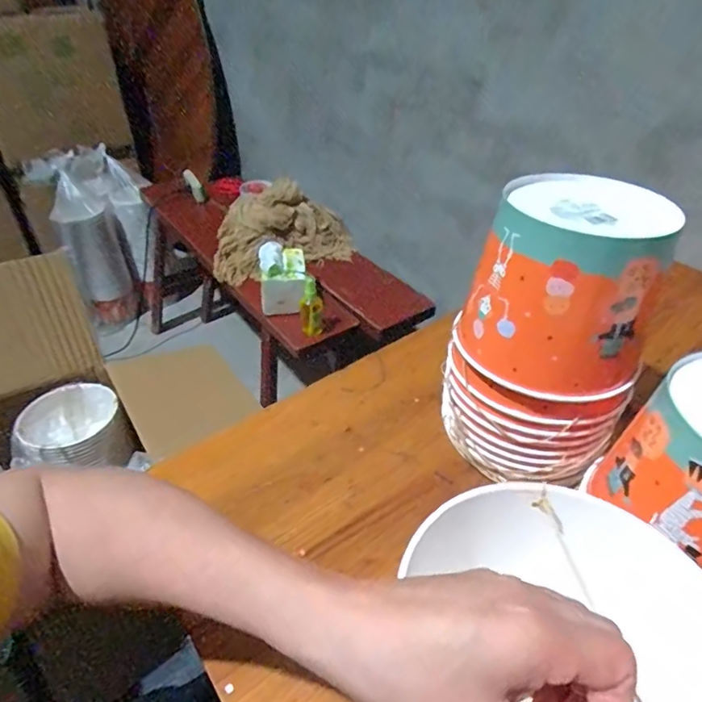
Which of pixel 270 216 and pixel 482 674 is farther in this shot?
pixel 270 216

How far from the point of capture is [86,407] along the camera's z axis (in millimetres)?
927

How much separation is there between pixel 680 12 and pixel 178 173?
1.373 m

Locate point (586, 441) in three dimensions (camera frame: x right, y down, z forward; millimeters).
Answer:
(210, 81, 438)

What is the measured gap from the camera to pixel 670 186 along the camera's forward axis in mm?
768

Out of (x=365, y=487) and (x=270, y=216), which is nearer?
(x=365, y=487)

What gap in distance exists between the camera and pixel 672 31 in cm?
71.8

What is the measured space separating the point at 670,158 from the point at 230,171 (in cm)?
138.2

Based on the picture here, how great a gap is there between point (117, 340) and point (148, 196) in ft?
1.753

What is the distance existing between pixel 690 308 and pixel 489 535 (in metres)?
0.596

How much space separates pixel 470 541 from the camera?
290mm

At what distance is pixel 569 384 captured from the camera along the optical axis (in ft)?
1.286

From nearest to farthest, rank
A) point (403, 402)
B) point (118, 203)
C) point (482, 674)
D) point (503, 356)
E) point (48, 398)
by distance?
point (482, 674) → point (503, 356) → point (403, 402) → point (48, 398) → point (118, 203)

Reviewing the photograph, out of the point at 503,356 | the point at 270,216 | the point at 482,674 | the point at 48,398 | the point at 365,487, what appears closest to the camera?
the point at 482,674

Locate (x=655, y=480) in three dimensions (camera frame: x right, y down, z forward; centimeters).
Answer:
(21.3, 9.1, 34.3)

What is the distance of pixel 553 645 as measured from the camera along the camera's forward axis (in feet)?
0.604

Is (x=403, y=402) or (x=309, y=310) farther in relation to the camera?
(x=309, y=310)

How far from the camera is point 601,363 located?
1.271 feet

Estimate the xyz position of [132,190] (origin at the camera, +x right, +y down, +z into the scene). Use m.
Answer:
(-0.758, -0.556, 1.701)

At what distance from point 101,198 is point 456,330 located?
1.572 meters

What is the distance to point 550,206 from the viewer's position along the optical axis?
390 mm

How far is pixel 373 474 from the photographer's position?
47.5 cm

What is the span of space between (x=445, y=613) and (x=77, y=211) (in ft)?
5.585
